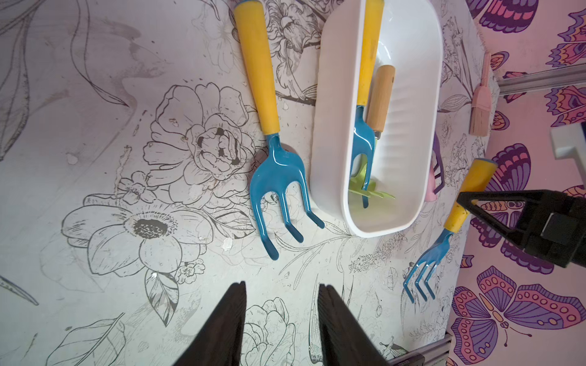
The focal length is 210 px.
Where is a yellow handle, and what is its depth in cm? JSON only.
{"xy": [249, 14], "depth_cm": 16.7}
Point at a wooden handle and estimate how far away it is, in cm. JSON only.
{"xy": [383, 81], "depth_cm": 26.9}
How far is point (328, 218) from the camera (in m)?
0.271
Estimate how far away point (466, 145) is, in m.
0.505
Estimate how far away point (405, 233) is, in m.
0.387
